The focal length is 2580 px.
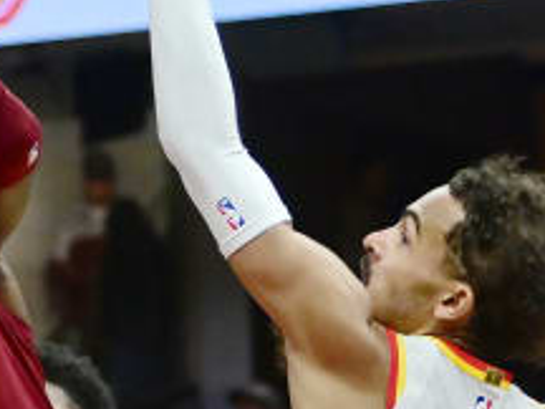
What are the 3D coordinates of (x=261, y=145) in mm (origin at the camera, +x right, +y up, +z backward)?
(-66, 345, -15008)

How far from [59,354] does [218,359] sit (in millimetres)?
8815

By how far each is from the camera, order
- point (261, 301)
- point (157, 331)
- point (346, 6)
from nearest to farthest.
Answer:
point (261, 301), point (346, 6), point (157, 331)

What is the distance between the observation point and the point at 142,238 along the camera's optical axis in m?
14.4

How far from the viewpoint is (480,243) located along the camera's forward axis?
13.5 feet

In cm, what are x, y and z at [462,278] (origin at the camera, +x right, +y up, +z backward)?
(30, -12, -414)

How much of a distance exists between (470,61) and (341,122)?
92cm

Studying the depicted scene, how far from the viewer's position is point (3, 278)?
4.45m

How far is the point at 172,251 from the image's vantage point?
48.6ft

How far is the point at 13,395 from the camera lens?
421 centimetres

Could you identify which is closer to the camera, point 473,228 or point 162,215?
point 473,228

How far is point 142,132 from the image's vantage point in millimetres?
14546

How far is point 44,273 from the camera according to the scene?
1412cm

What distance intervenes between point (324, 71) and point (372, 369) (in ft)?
35.1

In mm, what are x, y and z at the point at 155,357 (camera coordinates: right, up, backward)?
(-663, -863, -14546)

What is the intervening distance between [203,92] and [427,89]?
11838 millimetres

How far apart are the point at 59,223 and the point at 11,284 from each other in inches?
385

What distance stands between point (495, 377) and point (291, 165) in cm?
1117

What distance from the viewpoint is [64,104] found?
14.5 meters

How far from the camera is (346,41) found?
14.0 m

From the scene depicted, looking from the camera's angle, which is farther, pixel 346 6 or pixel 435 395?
pixel 346 6

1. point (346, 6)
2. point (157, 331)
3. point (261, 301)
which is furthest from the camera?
point (157, 331)

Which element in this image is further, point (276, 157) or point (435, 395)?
point (276, 157)
